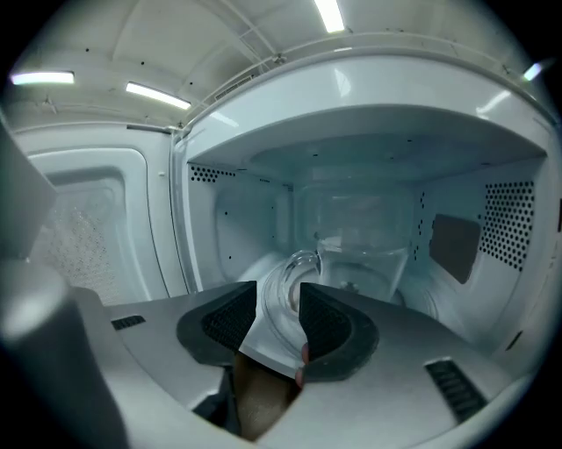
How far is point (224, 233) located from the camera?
158 millimetres

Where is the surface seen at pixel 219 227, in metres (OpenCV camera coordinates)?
(-0.070, 0.007, 0.151)

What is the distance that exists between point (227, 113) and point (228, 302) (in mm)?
114

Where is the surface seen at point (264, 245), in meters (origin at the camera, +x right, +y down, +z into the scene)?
(-0.028, 0.047, 0.258)

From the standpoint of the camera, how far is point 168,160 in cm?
9.1

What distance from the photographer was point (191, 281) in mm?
118

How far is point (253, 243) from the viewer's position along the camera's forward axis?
0.731 feet

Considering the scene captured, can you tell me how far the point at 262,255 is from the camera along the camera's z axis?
25.0 cm

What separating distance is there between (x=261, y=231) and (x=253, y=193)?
0.242 ft

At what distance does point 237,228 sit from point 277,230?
0.130 meters

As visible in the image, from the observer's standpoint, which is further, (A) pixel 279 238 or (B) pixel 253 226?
(A) pixel 279 238

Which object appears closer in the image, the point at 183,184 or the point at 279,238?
the point at 183,184

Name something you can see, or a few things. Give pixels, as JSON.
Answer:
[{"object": "clear glass cup", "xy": [363, 255]}]

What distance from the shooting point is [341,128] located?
55mm

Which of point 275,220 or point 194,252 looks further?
point 275,220

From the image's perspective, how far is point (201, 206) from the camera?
0.122 meters

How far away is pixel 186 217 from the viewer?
111 millimetres

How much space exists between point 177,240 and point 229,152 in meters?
0.093
